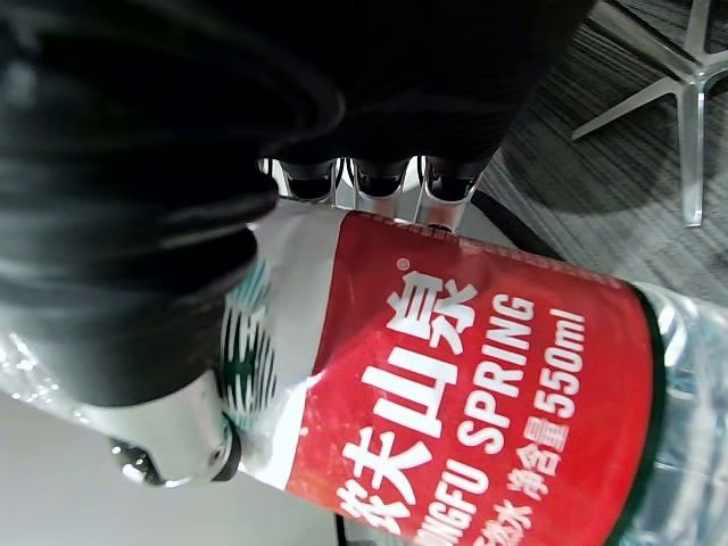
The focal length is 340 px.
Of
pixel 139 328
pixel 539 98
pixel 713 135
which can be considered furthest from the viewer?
pixel 539 98

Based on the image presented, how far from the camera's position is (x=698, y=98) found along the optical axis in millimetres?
496

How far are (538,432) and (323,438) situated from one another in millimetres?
45

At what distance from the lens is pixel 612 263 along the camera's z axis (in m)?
0.65

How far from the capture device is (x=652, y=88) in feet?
1.83

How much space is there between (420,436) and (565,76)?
0.96 m

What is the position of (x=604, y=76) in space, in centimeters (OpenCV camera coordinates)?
(50.1, -41.9, 67.7)

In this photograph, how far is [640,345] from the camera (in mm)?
71

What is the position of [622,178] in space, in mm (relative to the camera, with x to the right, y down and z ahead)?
(503, -204, 638)

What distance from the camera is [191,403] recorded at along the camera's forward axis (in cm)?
6.8

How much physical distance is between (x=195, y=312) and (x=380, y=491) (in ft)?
0.18

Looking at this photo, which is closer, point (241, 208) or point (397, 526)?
point (241, 208)

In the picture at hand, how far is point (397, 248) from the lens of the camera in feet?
0.27

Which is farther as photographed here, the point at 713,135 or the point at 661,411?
the point at 713,135

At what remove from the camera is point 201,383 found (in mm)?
69

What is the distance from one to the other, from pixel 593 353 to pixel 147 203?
0.09 m

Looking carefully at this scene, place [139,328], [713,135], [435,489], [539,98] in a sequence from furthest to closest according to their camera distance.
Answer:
[539,98], [713,135], [435,489], [139,328]

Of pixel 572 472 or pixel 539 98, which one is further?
pixel 539 98

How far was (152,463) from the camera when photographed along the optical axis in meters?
0.07

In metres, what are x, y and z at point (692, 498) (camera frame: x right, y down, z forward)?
(0.065, 0.040, 0.064)

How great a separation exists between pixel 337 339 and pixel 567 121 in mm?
899

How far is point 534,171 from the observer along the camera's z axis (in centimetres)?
81.9
